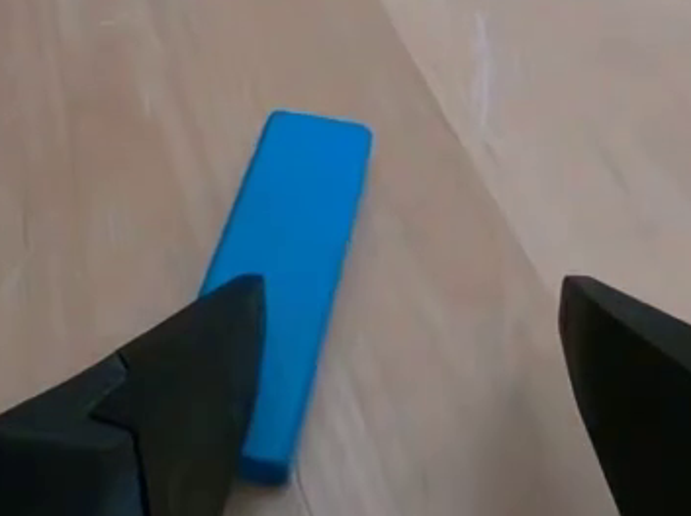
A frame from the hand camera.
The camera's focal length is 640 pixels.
From the fingertips, the distance to the blue bar at column 292, row 282 comes to 2.6 centimetres.
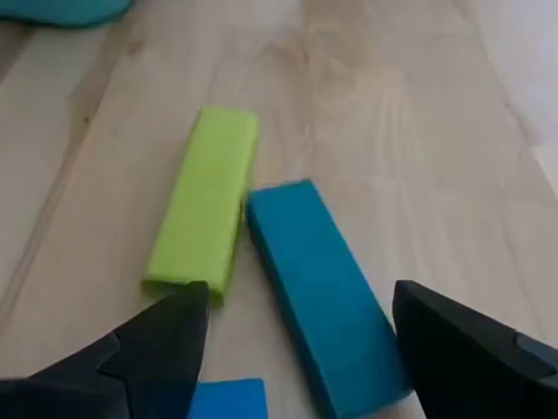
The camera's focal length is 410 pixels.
From the fingertips, the distance to the teal bar at column 323, row 300 comes to 0.7 centimetres.
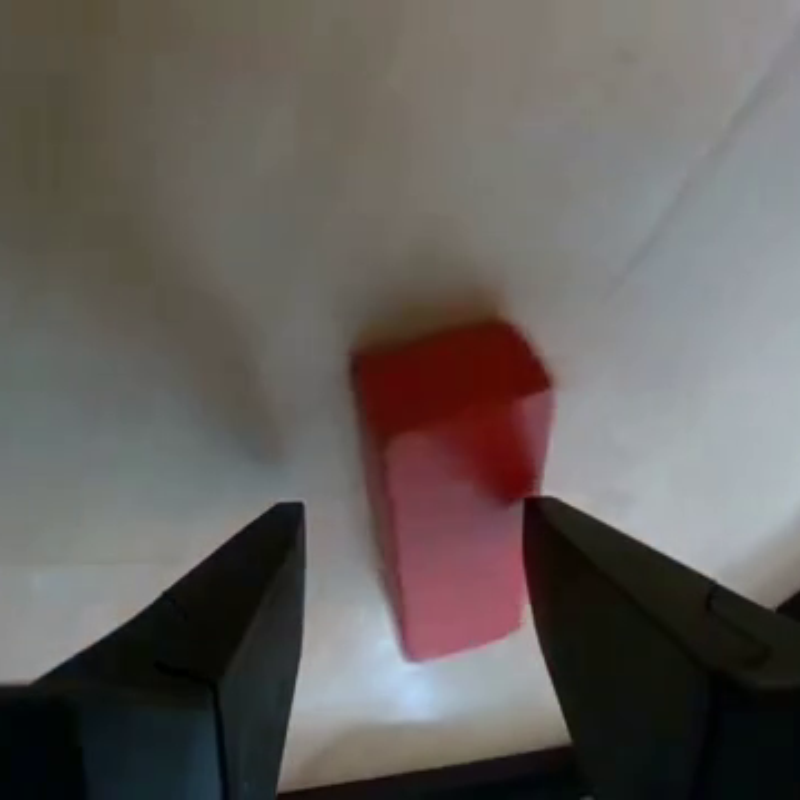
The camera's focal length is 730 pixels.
From the fingertips, the distance to the red block comes to 1.1 centimetres.
